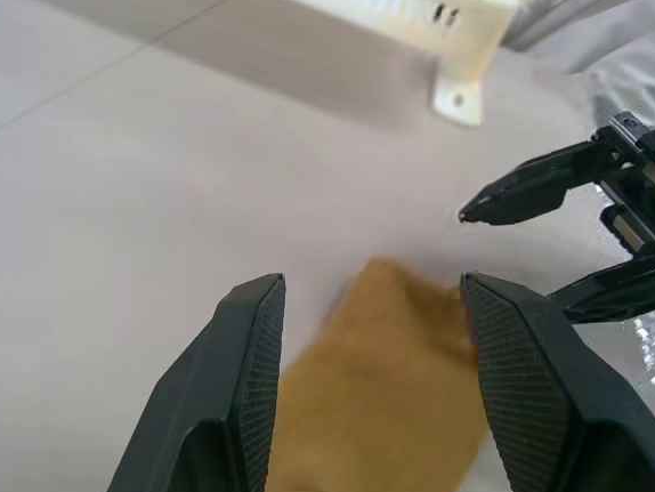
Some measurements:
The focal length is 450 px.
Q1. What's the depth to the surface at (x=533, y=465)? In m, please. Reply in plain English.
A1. The estimated depth of the surface at (x=533, y=465) from the camera is 0.068 meters.

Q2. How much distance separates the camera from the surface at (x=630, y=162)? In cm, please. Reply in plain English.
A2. In camera coordinates, the surface at (x=630, y=162) has a depth of 19.4 centimeters.

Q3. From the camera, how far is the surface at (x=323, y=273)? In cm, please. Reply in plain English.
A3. The surface at (x=323, y=273) is at a depth of 22.1 centimeters.

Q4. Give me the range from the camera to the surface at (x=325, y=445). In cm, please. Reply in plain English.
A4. The depth of the surface at (x=325, y=445) is 15.9 centimeters.

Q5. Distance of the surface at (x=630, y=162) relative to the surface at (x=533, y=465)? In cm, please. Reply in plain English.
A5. Straight-line distance, the surface at (x=533, y=465) to the surface at (x=630, y=162): 17.6 centimeters.

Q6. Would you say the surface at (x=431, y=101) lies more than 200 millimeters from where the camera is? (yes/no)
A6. Yes

